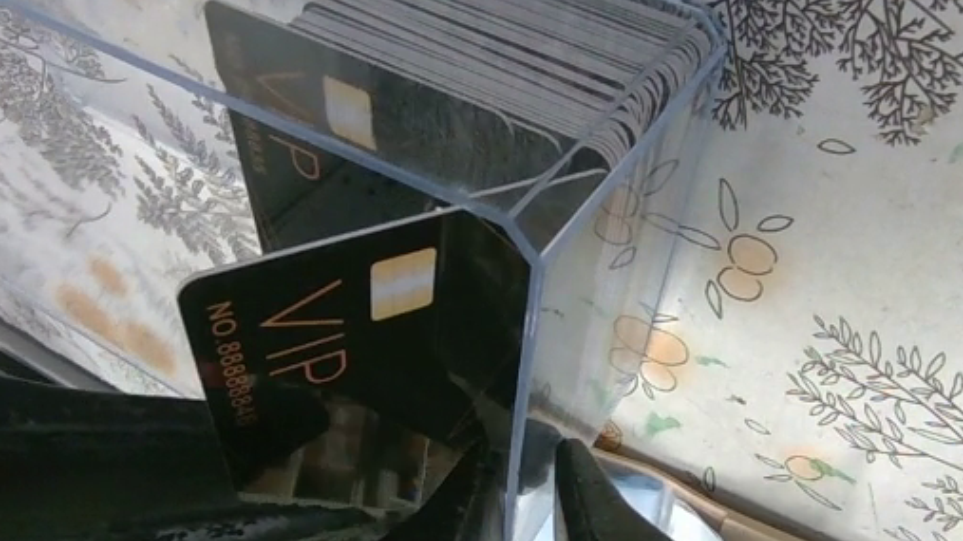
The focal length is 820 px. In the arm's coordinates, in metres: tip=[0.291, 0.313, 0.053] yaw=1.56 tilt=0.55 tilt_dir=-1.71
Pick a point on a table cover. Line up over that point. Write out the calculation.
Table cover: pixel (956, 266)
Spot straight below the gripper: (615, 335)
Error right in the picture ≈ 0.055 m
Error up in the picture ≈ 0.032 m
Picture right, in the arm's axes = (cos(yaw), sin(yaw)) = (cos(1.56), sin(1.56)) = (0.011, 1.000)
Picture up, in the arm's axes = (-sin(yaw), cos(yaw)) = (-1.000, 0.011)
Move = error right × picture right + error up × picture up = 0.055 × (0.011, 1.000) + 0.032 × (-1.000, 0.011) = (-0.031, 0.055) m
New position = tip + move = (0.291, 0.313) + (-0.031, 0.055) = (0.260, 0.368) m
Distance to move = √((-0.031)² + 0.055²) = 0.063 m
Lined up before the move (within 0.02 m)? 0.063 ≥ 0.02, so no
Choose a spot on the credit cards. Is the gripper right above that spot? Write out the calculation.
Credit cards: pixel (346, 340)
Spot straight below the gripper: (615, 335)
Error right in the picture ≈ -0.020 m
Error up in the picture ≈ 0.033 m
Picture right, in the arm's axes = (cos(yaw), sin(yaw)) = (cos(1.56), sin(1.56)) = (0.011, 1.000)
Picture up, in the arm's axes = (-sin(yaw), cos(yaw)) = (-1.000, 0.011)
Move = error right × picture right + error up × picture up = -0.020 × (0.011, 1.000) + 0.033 × (-1.000, 0.011) = (-0.033, -0.020) m
New position = tip + move = (0.291, 0.313) + (-0.033, -0.020) = (0.258, 0.293) m
Distance to move = √((-0.033)² + (-0.020)²) = 0.039 m
Lined up (within 0.02 m)? 0.039 ≥ 0.02, so no
